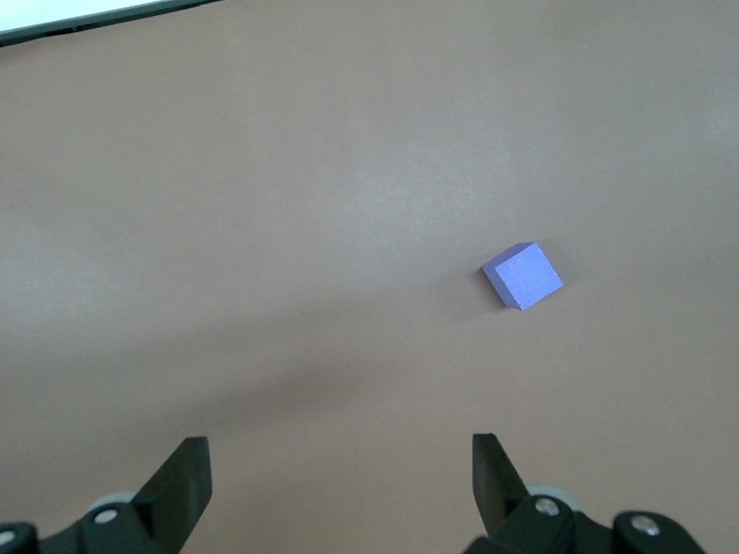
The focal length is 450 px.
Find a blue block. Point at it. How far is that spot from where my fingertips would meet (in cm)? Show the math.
Where the fingertips would meet: pixel (342, 441), depth ~ 16.4 cm
Blue block: pixel (522, 276), depth ~ 52.4 cm
Ahead = object depth - fingertip depth = 52.4 - 16.4 = 36.0 cm
Right of the fingertips ~ 18.7 cm
Down from the fingertips ~ -6.2 cm
Distance = sqrt(ahead**2 + right**2 + down**2) = sqrt(36.0**2 + 18.7**2 + (-6.2)**2) = 41.0 cm
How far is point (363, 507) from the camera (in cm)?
59.5
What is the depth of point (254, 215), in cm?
56.8
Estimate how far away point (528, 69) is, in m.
0.568
